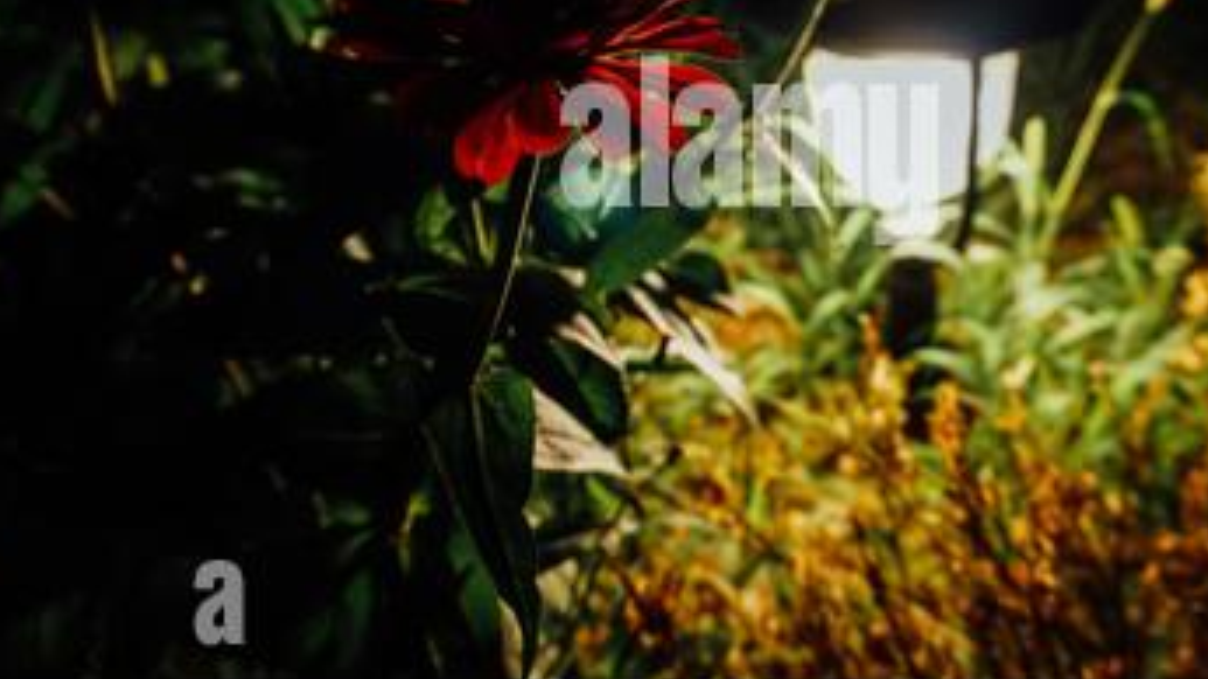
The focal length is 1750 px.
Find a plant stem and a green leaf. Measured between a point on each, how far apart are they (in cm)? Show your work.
Plant stem: at (1094, 127), depth ≈ 96.2 cm
Green leaf: at (495, 484), depth ≈ 43.2 cm
Difference in the image plane ≈ 27.5 cm
Depth difference = 96.2 − 43.2 = 53.0 cm
Straight-line distance = √(difference in the image plane² + depth difference²) = √(27.5² + 53.0²) = 59.7 cm
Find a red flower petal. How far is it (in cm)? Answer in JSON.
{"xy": [677, 36], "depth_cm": 40.2}
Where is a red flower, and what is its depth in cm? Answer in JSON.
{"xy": [537, 26], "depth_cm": 39.1}
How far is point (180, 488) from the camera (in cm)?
50.1
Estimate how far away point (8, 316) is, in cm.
56.5
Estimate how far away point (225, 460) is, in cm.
50.3
